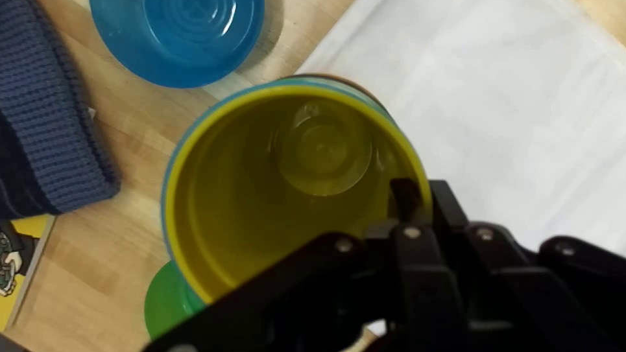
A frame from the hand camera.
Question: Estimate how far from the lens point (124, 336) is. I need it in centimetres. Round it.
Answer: 46

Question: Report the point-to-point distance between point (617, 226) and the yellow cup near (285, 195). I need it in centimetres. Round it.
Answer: 30

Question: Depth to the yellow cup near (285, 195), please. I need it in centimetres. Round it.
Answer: 25

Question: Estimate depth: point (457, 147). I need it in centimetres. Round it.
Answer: 38

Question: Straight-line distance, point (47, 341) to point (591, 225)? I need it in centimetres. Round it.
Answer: 51

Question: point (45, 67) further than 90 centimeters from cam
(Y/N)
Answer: N

